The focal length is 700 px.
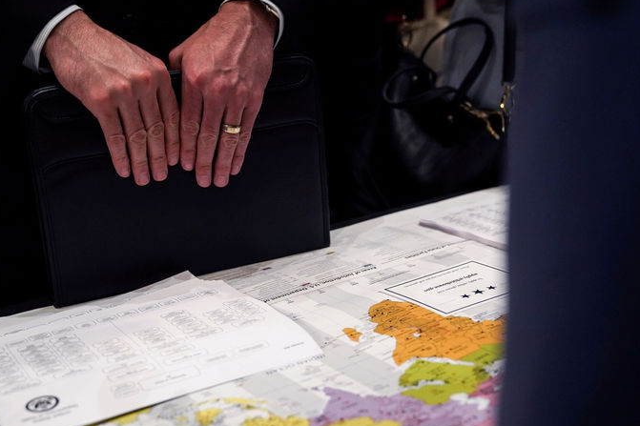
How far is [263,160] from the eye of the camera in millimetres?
989

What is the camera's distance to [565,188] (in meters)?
0.32

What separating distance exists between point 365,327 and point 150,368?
9.3 inches

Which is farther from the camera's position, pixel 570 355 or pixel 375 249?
pixel 375 249

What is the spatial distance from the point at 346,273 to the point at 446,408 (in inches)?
14.4

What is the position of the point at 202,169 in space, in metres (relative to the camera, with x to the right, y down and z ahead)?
(-0.16, -0.06, 0.93)

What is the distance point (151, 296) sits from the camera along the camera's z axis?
0.87m

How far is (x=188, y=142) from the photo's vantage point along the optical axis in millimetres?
911

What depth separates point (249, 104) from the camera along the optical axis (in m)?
0.93

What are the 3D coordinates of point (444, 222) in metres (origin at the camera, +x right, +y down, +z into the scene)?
(0.19, 0.02, 1.11)

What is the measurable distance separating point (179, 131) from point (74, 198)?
0.16 meters

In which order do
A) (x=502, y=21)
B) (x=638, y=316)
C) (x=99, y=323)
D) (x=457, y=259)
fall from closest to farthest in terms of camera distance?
1. (x=638, y=316)
2. (x=99, y=323)
3. (x=457, y=259)
4. (x=502, y=21)

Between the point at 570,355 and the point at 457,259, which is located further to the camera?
the point at 457,259

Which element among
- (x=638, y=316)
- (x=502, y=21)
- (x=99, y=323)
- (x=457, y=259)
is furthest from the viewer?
(x=502, y=21)

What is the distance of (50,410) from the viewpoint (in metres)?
0.61

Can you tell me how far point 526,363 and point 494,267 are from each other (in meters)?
0.60

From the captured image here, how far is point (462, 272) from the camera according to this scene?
918 mm

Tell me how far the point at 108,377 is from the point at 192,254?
0.32 metres

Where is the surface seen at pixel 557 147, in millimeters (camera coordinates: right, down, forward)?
(106, -29, 320)

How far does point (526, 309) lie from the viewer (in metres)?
0.34

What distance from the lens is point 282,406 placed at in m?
0.62

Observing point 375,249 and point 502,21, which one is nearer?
point 375,249

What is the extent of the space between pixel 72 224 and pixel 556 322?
0.69 m
